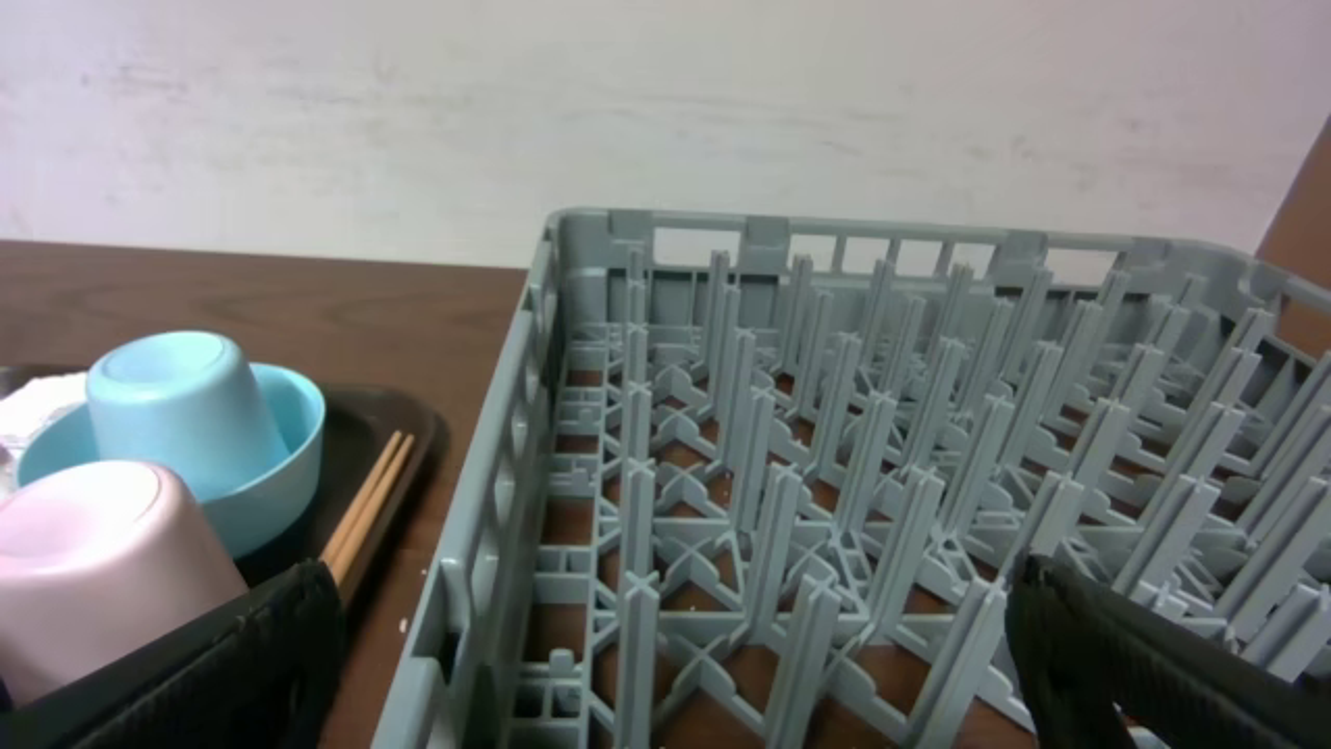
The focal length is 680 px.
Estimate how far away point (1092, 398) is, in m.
0.467
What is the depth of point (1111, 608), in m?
0.075
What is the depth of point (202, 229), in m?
0.595
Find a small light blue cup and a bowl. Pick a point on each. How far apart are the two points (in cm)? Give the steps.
Small light blue cup: at (177, 408), depth ~ 26.6 cm
Bowl: at (256, 510), depth ~ 28.7 cm
Offset across the image ~ 4.9 cm
Depth offset = 28.7 - 26.6 = 2.1 cm
Total distance = sqrt(offset across the image**2 + depth offset**2) = sqrt(4.9**2 + 2.1**2) = 5.3 cm
